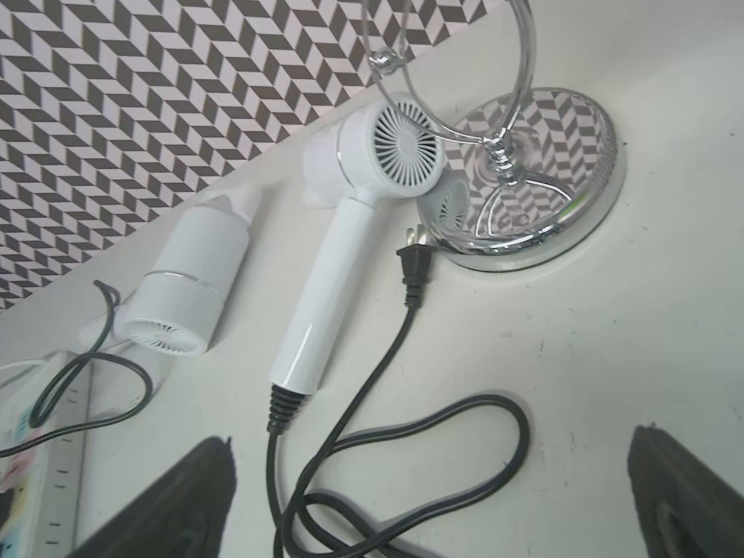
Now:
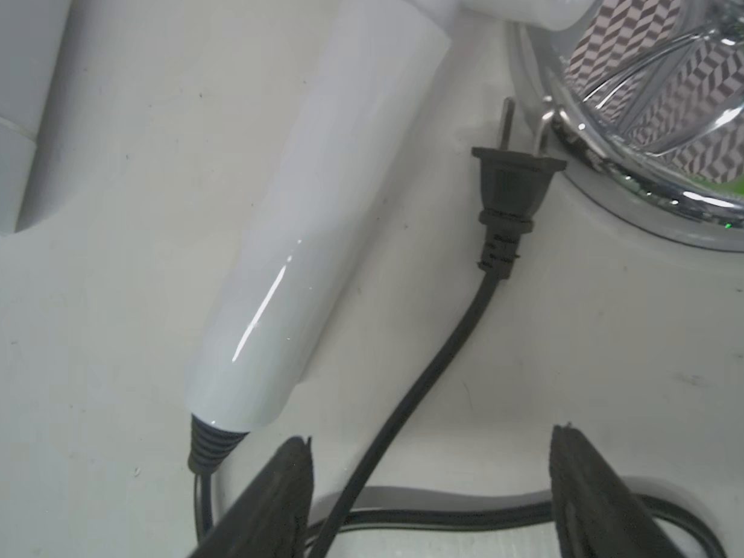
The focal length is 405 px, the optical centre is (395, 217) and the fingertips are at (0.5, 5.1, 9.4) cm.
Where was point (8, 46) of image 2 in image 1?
[222, 261]
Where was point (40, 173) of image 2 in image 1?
[223, 319]
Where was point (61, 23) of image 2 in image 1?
[242, 253]
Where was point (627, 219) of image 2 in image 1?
[476, 268]
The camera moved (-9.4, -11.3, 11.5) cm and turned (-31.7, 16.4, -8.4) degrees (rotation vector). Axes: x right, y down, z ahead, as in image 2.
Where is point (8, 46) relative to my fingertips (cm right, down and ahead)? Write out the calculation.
In image 1: (222, 261)
Lens distortion: small, but non-square pixels can throw off triangulation
Depth ≈ 14.6 cm
Right of the camera ≈ -14.0 cm
Down from the camera ≈ -5.8 cm
From the fingertips = (right, down, depth) - fingertips = (-14.0, -5.8, 14.6) - (0.5, 5.1, 9.4) = (-14.5, -10.9, 5.2) cm
Between the fingers? no
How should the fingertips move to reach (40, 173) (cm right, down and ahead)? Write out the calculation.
In image 1: (223, 319)
Lens distortion: small, but non-square pixels can throw off triangulation
Depth ≈ 17.6 cm
Right of the camera ≈ -15.6 cm
Down from the camera ≈ -1.8 cm
From the fingertips = (right, down, depth) - fingertips = (-15.6, -1.8, 17.6) - (0.5, 5.1, 9.4) = (-16.1, -6.9, 8.2) cm
Between the fingers? no
